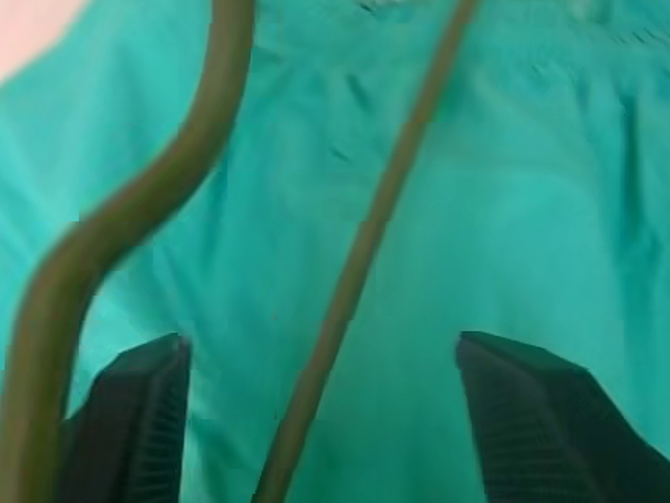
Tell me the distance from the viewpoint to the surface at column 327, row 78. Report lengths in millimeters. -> Looks like 205 millimeters.
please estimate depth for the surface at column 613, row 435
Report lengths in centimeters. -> About 6.9 centimeters from the camera.
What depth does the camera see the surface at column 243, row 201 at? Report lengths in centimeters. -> Maybe 18.1 centimeters.
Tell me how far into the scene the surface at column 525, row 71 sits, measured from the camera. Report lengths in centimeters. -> The surface at column 525, row 71 sits about 18.7 centimeters away.
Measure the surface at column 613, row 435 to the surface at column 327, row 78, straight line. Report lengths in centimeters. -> Around 16.0 centimeters.
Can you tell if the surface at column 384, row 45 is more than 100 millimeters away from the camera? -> Yes.
